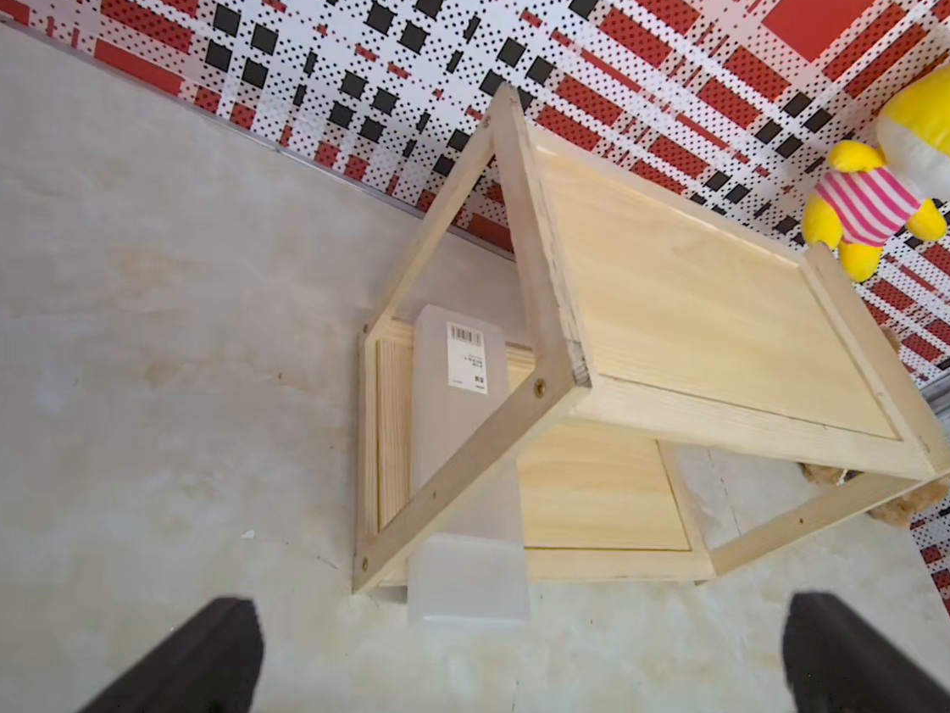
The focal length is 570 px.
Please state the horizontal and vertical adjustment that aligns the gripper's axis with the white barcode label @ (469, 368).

left by 3.7 cm; down by 14.8 cm

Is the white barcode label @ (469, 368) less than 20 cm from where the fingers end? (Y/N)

N

